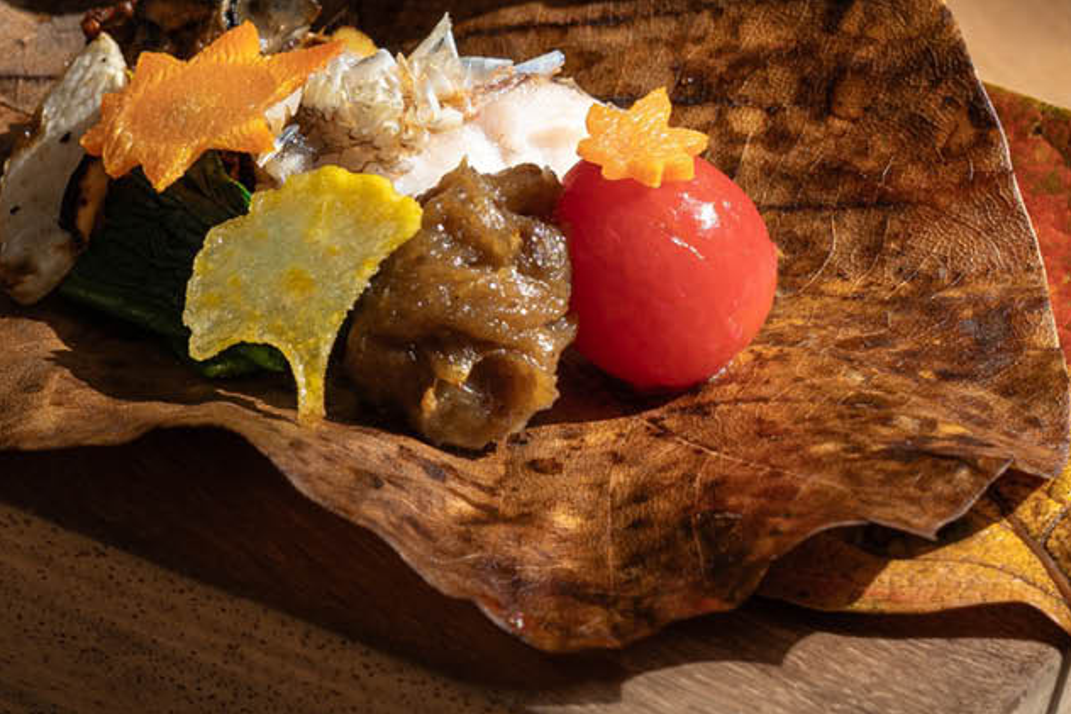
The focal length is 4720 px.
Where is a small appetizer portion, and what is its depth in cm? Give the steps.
Position in the image: (377, 211)
Opposite edges: (19, 143), (768, 294)
Apparent span = √((768 - 19)² + (294 - 143)²) = 764 px
Real span ≈ 8.2 cm
Depth = focal length × real span / apparent span = 4720 × 8.2 / 764 = 50.7 cm
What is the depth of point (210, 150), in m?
0.511
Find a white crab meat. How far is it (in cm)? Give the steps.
Position in the image: (431, 114)
Opposite edges: (285, 126), (592, 104)
Apparent span = √((592 - 285)² + (126 - 104)²) = 308 px
Real span ≈ 3.4 cm
Depth = focal length × real span / apparent span = 4720 × 3.4 / 308 = 52.1 cm
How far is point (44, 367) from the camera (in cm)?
50.8
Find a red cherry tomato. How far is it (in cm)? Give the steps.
Position in the image: (665, 273)
Opposite edges: (583, 163), (731, 360)
Apparent span = √((731 - 583)² + (360 - 163)²) = 246 px
Real span ≈ 2.6 cm
Depth = focal length × real span / apparent span = 4720 × 2.6 / 246 = 49.9 cm
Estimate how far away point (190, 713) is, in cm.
49.9
